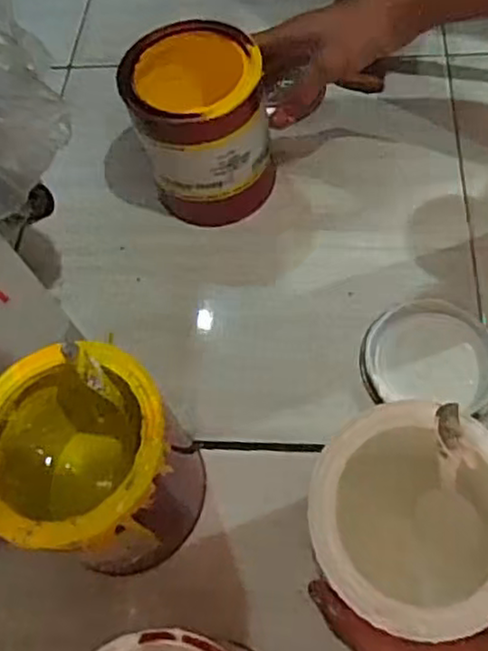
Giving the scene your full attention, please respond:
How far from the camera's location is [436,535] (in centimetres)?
41.9

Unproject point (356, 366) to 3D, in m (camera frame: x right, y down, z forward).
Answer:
(0.087, 0.029, 0.519)

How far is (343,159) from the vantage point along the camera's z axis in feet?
1.975

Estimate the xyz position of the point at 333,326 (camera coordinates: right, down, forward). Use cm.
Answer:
(7.2, -0.2, 53.3)

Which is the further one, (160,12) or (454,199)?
(160,12)

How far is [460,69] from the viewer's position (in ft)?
2.072

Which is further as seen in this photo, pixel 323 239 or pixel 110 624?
pixel 323 239

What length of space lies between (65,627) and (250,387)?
0.648ft

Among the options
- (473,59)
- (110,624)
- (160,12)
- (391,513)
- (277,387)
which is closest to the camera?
(391,513)

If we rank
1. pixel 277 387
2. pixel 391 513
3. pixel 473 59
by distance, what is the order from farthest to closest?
pixel 473 59, pixel 277 387, pixel 391 513

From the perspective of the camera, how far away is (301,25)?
1.626ft

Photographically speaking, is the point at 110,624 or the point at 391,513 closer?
the point at 391,513

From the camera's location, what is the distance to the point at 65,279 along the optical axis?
58.4 cm

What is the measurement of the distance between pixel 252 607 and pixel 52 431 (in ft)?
0.574

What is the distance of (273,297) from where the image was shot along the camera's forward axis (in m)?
0.548

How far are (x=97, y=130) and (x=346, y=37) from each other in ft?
0.962

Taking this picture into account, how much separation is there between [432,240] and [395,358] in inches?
4.68

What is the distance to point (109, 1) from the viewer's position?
2.404ft

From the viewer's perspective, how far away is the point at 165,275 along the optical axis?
0.571m

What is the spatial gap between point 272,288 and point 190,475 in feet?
0.525

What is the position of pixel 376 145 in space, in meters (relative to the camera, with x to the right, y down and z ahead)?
(0.124, -0.170, 0.605)

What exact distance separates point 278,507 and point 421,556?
10.7 centimetres

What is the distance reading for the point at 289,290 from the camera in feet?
1.802
